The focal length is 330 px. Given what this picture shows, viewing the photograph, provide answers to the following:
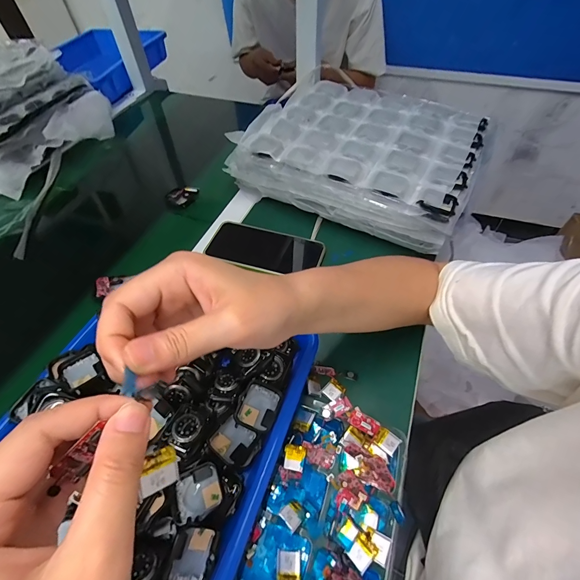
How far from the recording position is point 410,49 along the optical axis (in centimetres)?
88.9

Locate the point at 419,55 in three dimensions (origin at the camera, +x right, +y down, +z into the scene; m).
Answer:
(0.361, -0.651, 0.910)

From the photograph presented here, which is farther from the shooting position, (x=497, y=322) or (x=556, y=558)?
(x=497, y=322)

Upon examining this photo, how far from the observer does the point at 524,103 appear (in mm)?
779

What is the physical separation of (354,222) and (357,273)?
0.200m

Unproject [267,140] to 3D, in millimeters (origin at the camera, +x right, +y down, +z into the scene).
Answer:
(-33, -220, 483)

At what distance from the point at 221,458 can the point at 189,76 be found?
4.301ft

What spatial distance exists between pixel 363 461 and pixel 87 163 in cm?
74.2

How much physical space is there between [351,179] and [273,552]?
407mm

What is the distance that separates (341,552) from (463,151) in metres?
0.483

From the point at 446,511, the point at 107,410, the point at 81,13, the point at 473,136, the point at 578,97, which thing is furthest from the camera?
the point at 81,13

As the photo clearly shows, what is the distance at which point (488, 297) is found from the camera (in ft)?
0.866

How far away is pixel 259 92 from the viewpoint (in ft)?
3.779

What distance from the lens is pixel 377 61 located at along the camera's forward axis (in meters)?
0.814

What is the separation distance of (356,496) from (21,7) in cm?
177.7

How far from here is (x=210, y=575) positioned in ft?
0.802

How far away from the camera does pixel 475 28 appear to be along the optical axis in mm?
712

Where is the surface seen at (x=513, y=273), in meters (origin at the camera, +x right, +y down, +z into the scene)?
(0.180, -0.013, 0.264)

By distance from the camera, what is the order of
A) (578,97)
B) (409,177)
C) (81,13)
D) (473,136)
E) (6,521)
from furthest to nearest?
(81,13), (578,97), (473,136), (409,177), (6,521)

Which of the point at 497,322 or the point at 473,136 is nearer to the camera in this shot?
the point at 497,322

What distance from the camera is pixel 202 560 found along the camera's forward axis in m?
0.249

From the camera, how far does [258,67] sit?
0.817m

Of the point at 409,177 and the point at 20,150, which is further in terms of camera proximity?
the point at 20,150
